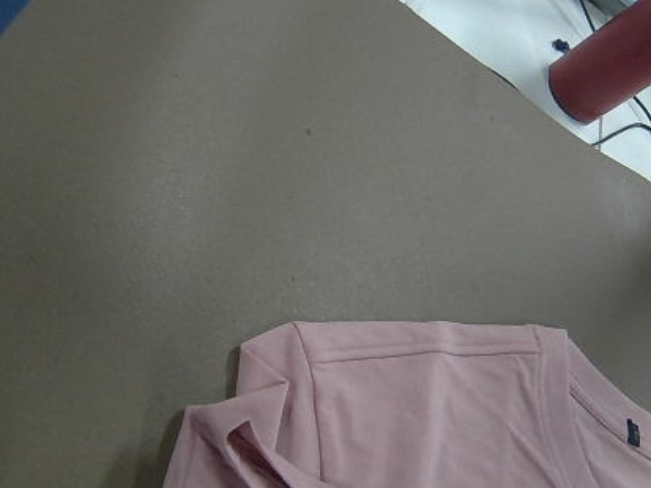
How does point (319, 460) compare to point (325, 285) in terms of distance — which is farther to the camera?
point (325, 285)

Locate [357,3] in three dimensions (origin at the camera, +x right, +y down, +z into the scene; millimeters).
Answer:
(16, -122, 371)

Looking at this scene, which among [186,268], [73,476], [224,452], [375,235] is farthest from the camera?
[375,235]

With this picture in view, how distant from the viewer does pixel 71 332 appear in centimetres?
23.2

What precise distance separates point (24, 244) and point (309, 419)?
0.11m

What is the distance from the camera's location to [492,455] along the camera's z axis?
0.987 ft

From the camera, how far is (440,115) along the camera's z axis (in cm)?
37.3

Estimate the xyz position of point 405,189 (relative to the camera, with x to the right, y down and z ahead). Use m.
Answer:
(0.037, -0.025, 0.337)

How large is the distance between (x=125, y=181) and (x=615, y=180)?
0.30 m

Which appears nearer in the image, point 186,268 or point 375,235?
point 186,268

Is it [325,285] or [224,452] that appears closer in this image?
[224,452]

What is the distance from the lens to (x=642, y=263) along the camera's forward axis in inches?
16.35

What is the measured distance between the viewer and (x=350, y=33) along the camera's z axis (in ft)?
1.18

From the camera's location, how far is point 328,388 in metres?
0.27

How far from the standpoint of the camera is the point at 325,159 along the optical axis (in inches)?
12.53

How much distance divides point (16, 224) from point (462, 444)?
186 millimetres

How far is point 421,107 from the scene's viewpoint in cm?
36.6

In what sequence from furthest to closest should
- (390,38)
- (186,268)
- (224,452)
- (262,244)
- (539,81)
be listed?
1. (539,81)
2. (390,38)
3. (262,244)
4. (186,268)
5. (224,452)

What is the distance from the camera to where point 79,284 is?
24.0 cm

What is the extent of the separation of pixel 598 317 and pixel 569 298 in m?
0.02

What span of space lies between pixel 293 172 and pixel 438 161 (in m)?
0.09

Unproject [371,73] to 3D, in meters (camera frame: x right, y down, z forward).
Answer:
(0.022, -0.083, 0.357)

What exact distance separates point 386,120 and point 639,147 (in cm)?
42.6
